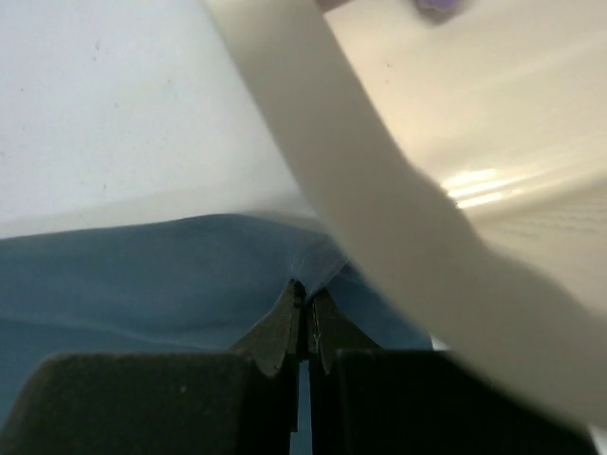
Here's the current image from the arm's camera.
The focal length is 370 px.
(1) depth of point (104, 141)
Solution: About 26.1 cm.
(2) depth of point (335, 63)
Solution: About 22.9 cm.
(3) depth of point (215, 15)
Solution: About 24.2 cm.
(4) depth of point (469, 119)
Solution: About 21.1 cm.
